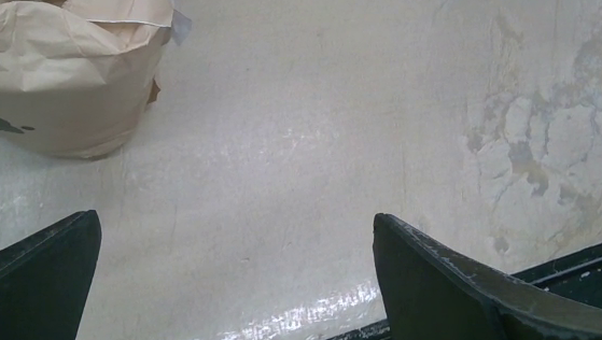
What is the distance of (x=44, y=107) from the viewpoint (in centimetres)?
17.1

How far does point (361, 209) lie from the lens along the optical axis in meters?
0.332

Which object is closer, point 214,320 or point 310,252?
point 214,320

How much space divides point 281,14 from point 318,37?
31 millimetres

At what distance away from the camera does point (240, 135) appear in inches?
11.97

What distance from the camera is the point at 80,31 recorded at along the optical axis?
0.152m

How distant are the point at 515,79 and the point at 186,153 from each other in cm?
28.2

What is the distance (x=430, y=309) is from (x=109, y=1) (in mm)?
145

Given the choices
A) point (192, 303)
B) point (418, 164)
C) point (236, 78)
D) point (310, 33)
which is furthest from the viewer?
point (418, 164)

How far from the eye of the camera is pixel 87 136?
219mm

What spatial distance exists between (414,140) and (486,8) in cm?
14.2

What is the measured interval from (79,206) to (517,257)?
1.057 ft

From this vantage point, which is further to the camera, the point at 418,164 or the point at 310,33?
the point at 418,164

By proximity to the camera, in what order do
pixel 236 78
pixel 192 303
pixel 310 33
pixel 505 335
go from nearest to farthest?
1. pixel 505 335
2. pixel 192 303
3. pixel 236 78
4. pixel 310 33

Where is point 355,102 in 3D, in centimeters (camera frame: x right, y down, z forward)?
(3.9, -4.9, 34.0)

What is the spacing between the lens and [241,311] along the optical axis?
29.2 centimetres

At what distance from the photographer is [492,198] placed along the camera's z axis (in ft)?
1.237

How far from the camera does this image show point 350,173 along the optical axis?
33.2cm

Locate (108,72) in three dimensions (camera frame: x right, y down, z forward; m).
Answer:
(-0.071, -0.036, 0.163)

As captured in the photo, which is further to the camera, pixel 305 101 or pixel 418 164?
pixel 418 164

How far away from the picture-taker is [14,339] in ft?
0.299

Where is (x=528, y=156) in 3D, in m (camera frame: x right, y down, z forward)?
(0.184, -0.012, 0.396)

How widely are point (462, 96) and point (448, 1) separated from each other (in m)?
0.080
